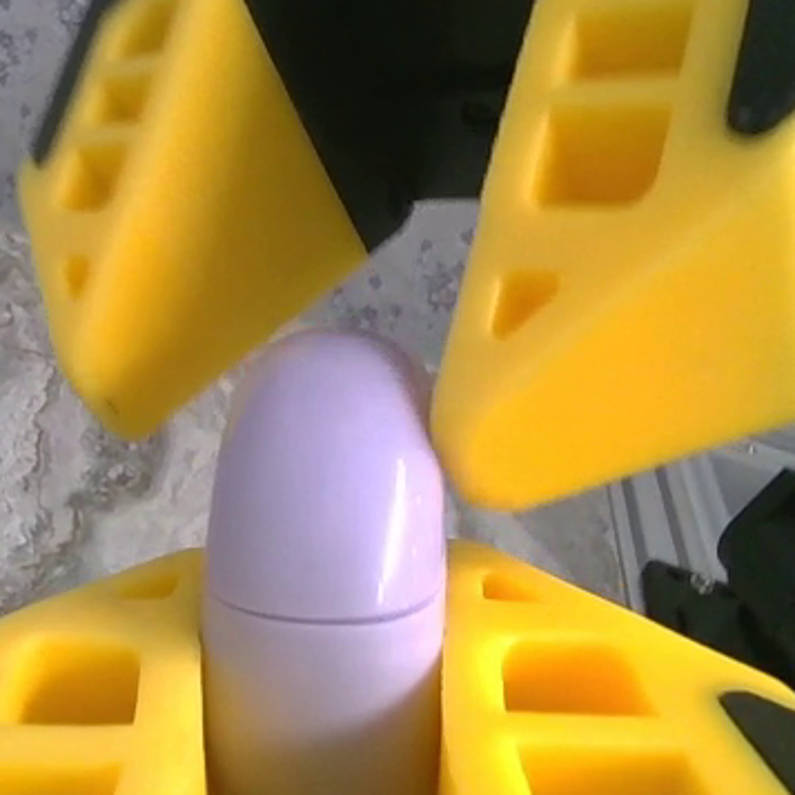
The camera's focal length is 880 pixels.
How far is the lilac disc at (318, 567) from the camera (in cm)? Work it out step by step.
Real span ≈ 1.9 cm
Opposite edges: (205, 567), (446, 567)
Span in the image = 446 - 205 = 241 px
Distance from the camera = focal length · real span / span in the image = 880 · 1.9 / 241 = 6.9 cm
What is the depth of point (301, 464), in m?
0.067
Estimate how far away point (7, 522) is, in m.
0.439
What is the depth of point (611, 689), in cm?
6.6
